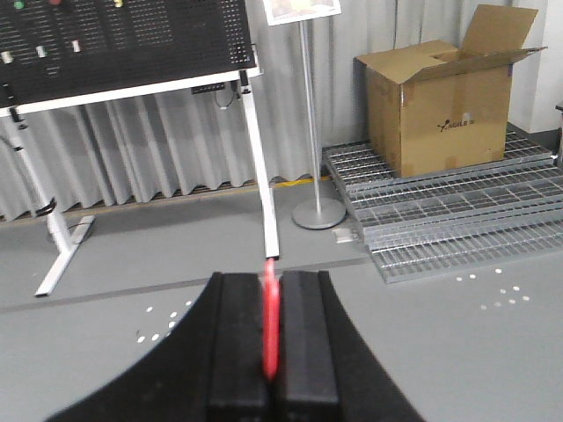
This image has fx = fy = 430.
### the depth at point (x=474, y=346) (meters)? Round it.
About 1.38 m.

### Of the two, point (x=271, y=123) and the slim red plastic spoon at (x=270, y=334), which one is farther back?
That's point (x=271, y=123).

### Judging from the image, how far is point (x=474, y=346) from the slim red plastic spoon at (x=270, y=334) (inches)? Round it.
The distance is about 59 in.

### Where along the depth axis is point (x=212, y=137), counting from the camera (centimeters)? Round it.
Point (x=212, y=137) sits about 241 cm away.

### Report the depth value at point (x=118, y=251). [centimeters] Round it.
Looks like 215 cm.

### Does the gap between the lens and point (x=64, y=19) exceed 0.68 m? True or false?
True

